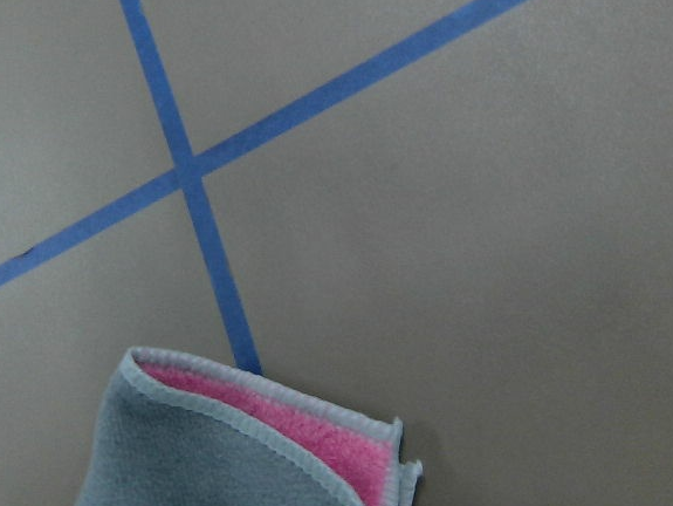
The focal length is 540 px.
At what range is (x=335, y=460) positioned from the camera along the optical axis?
0.191 m

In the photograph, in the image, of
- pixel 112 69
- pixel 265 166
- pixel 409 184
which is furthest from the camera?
pixel 112 69

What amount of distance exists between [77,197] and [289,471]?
0.522 ft

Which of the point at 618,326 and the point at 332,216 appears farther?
the point at 332,216

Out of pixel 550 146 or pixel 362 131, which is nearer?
pixel 550 146

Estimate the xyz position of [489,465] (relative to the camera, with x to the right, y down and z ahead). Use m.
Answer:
(0.051, 0.070, 0.180)

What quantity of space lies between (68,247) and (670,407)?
246 mm

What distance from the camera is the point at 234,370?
206 millimetres

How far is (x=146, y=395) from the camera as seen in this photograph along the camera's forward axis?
211 millimetres

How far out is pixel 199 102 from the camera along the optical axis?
23.5cm

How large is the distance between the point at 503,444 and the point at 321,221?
0.101 metres

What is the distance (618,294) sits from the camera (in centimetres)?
17.4

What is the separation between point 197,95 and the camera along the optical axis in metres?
0.236

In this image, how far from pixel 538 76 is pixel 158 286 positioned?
170mm

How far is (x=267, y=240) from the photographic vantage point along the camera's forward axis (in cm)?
21.6

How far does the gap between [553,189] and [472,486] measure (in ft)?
0.339

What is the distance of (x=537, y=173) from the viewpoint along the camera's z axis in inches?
7.35

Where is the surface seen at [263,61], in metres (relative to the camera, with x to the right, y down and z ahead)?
(-0.031, -0.081, 0.227)

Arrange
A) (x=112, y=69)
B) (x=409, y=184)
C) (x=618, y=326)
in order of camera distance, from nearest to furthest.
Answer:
1. (x=618, y=326)
2. (x=409, y=184)
3. (x=112, y=69)

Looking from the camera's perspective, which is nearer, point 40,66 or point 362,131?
point 362,131

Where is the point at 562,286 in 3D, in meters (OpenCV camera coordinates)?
(0.074, 0.011, 0.180)

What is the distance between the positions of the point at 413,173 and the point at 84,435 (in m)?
0.179

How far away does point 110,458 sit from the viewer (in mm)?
215
